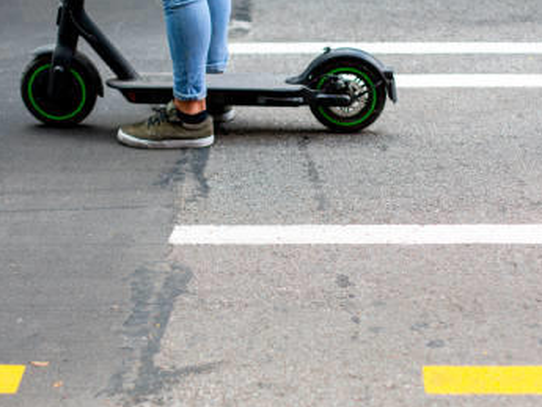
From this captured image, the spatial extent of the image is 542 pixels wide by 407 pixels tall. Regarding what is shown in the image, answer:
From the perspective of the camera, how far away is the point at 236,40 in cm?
743

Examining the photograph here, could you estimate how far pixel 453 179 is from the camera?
5.31m

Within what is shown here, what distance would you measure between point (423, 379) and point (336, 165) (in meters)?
1.95

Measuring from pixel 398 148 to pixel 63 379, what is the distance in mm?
2488

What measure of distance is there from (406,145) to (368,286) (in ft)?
5.07

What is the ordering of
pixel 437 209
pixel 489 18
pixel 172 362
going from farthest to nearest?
1. pixel 489 18
2. pixel 437 209
3. pixel 172 362

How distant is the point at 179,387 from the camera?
12.5 feet

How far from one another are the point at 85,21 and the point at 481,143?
2231mm

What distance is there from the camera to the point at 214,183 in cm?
541

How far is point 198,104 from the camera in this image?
5758 millimetres

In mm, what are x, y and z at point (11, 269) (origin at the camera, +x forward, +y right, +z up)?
(4663, -1111, -283)

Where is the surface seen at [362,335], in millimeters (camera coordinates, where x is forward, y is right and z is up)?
(4060, 344, -498)

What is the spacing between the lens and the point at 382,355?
3927 mm

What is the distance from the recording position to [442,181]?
5.30m

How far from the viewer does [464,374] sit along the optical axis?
12.5ft

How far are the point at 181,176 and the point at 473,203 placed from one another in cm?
148

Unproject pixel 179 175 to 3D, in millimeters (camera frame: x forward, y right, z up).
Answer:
(5514, -463, 144)

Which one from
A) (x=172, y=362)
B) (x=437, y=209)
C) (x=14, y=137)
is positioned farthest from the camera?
(x=14, y=137)

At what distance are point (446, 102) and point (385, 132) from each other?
58cm

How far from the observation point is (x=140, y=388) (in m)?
3.81

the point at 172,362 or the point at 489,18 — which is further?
the point at 489,18

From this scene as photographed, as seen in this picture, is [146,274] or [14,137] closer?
[146,274]
